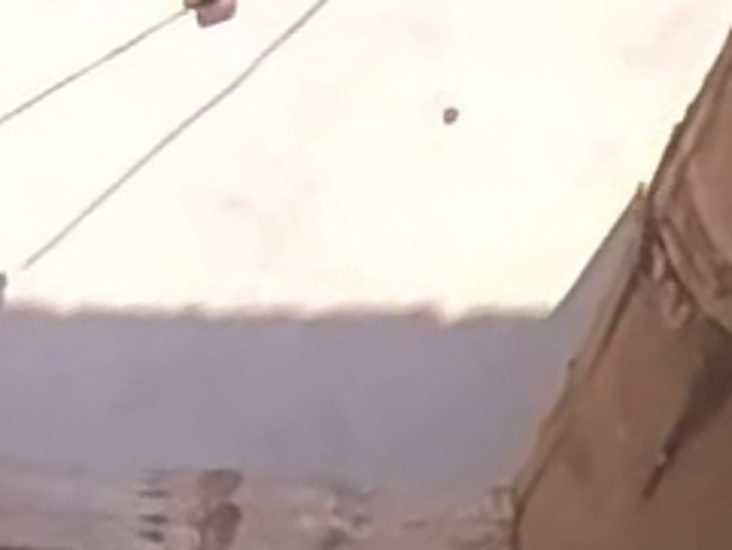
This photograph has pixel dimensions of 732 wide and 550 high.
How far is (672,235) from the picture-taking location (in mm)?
320

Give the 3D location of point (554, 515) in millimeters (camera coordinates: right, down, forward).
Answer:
(40, 51, 401)

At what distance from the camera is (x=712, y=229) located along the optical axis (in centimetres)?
30.7

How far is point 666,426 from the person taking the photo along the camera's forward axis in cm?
34.7

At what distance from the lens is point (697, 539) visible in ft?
1.211

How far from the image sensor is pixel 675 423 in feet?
1.128

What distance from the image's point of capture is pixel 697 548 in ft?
1.221

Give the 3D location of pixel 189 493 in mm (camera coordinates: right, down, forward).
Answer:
(-41, 50, 433)

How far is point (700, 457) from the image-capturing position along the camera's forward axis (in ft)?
1.126

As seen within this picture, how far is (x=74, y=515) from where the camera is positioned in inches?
16.92

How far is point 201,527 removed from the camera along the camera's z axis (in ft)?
1.416
